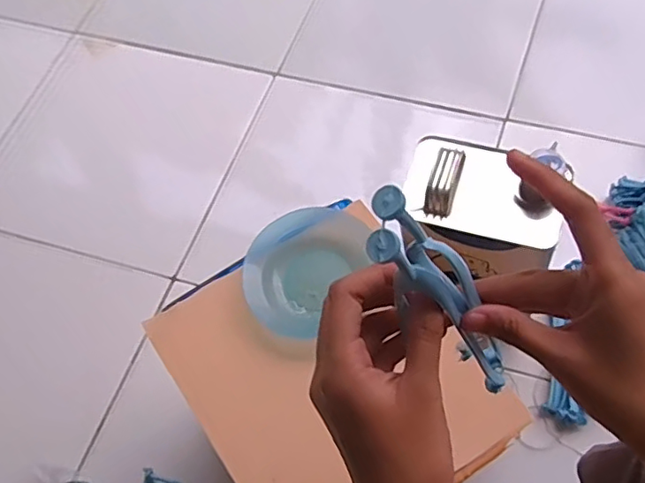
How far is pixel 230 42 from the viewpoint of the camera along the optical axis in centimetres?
114.9

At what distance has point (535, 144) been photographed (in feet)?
2.79

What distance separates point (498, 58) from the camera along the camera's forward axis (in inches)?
49.33

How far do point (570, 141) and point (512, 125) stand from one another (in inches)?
3.67

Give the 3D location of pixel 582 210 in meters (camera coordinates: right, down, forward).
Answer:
(0.116, -0.013, 0.239)

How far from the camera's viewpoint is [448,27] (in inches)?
49.86

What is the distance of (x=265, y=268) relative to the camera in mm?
540

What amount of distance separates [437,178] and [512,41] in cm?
78.6

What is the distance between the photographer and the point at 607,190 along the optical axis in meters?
0.79

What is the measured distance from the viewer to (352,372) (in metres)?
0.24

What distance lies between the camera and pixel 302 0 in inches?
45.65

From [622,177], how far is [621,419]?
63.9cm

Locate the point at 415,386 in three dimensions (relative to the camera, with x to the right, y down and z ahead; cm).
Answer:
(4.2, 6.3, 23.7)

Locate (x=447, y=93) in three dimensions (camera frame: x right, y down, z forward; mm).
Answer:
(307, -344, 1363)

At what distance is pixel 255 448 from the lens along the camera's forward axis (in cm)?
48.1
